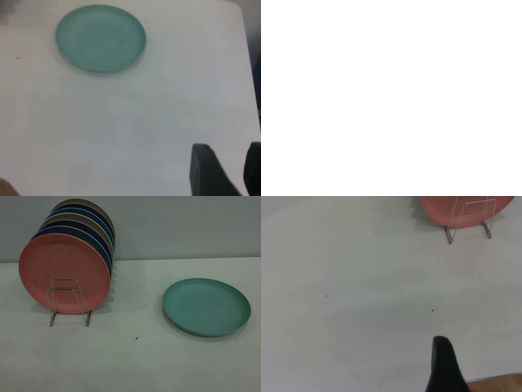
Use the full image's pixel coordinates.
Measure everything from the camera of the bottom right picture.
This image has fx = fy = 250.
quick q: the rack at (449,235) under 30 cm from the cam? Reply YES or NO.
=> NO
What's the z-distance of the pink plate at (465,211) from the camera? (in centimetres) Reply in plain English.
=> Looking through the camera, the pink plate at (465,211) is about 48.6 cm away.
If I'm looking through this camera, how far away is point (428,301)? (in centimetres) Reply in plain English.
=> The camera sees point (428,301) at a depth of 44.7 cm.
